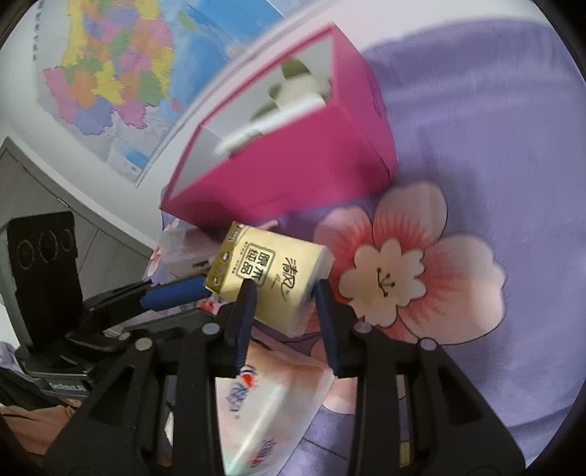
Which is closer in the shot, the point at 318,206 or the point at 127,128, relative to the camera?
the point at 318,206

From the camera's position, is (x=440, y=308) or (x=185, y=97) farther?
(x=185, y=97)

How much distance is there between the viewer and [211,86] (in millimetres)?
315

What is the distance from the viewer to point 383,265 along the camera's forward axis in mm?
138

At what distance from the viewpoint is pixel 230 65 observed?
27.2 cm

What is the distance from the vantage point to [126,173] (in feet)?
2.142

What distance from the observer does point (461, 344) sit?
0.257 ft

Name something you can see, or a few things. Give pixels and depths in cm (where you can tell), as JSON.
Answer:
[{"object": "open magenta box", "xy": [293, 165], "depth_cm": 15.9}, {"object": "purple flowered bedspread", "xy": [494, 147]}, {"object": "gold tissue pack", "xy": [271, 278], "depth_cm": 12.2}]

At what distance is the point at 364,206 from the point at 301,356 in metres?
0.123

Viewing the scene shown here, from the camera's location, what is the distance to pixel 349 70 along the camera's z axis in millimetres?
136

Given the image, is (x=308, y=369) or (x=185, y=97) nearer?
(x=308, y=369)

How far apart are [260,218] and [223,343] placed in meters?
0.196

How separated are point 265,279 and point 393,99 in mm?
246

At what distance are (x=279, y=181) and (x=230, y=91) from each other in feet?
0.826

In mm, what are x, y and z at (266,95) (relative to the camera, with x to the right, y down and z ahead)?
(-26, -191, 279)

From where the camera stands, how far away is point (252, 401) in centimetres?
8.7

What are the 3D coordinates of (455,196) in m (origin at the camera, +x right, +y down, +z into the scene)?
(0.117, -0.023, 0.121)

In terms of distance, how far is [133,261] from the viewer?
127.8 cm
